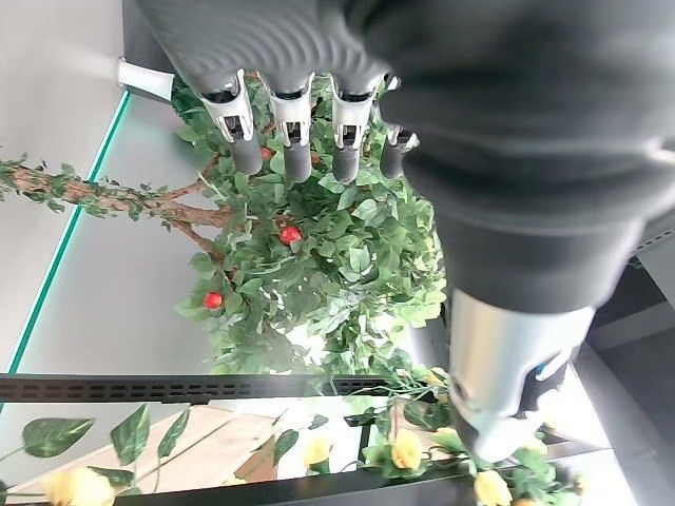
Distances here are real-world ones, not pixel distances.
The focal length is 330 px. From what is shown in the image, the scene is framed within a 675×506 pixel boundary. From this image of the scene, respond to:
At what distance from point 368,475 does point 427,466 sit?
0.076 feet

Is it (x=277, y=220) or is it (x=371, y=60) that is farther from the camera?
(x=277, y=220)

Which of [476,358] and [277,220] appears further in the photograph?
[277,220]

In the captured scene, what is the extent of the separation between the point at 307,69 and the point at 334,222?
561 millimetres

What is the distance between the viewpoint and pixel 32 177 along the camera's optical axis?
69.7 cm

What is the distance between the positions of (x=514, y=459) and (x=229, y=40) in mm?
168

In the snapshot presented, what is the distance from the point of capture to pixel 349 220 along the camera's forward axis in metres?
0.615

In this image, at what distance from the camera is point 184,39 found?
0.213ft

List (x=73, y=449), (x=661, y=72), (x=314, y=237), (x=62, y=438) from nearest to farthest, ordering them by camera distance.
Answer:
(x=661, y=72)
(x=62, y=438)
(x=73, y=449)
(x=314, y=237)

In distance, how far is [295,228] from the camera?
67.8 centimetres

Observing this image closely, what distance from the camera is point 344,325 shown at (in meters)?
0.608

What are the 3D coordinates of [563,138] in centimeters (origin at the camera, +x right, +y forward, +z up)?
(2.9, 4.2, 1.8)

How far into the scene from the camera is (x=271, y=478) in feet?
0.544

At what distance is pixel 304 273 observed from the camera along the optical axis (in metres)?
0.665

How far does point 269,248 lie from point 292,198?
121 mm

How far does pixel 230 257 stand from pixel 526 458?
0.737 metres

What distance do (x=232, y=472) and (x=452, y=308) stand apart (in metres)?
0.135

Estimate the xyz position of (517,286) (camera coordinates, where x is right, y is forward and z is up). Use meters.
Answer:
(0.029, 0.054, -0.002)

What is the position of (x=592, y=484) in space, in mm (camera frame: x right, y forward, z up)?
(109, 139, -94)

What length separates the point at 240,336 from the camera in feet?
2.276

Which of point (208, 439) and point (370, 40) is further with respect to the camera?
point (208, 439)

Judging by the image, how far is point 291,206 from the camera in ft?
2.320

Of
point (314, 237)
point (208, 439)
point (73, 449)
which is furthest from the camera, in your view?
point (314, 237)
